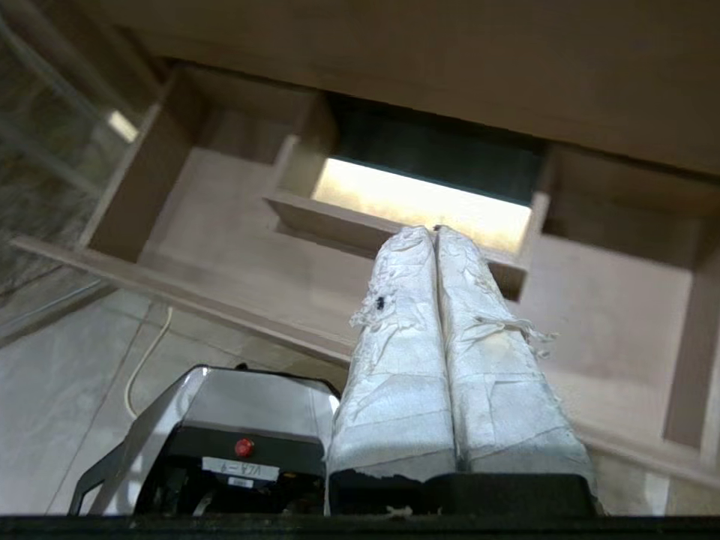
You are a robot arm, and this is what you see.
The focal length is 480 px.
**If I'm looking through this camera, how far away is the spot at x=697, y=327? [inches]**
26.0

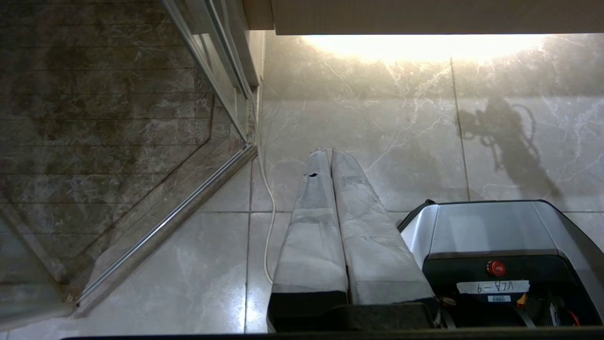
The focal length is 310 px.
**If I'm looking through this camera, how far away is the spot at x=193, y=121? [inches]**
33.5

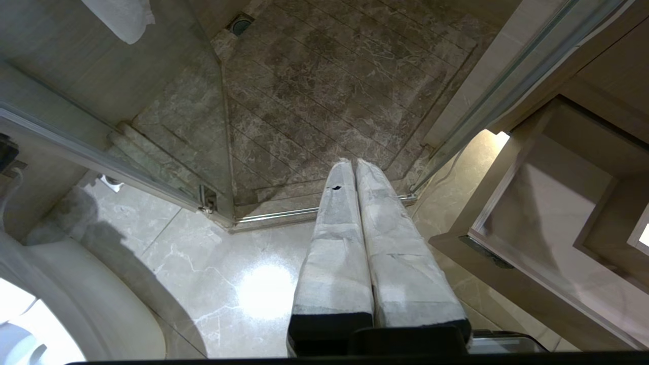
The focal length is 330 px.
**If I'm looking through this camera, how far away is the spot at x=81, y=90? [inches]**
15.7

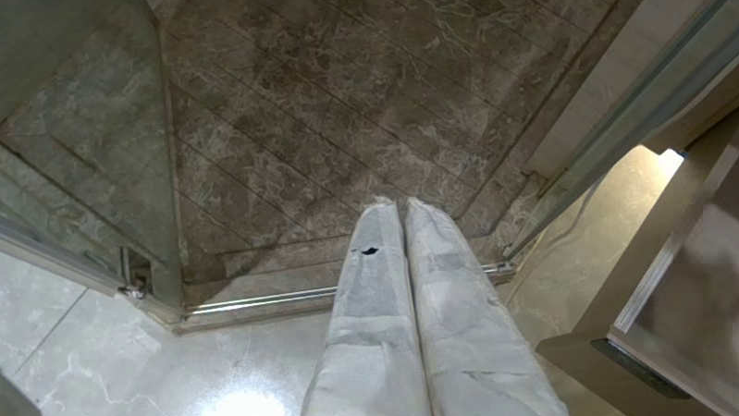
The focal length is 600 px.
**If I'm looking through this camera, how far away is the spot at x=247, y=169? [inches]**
44.6

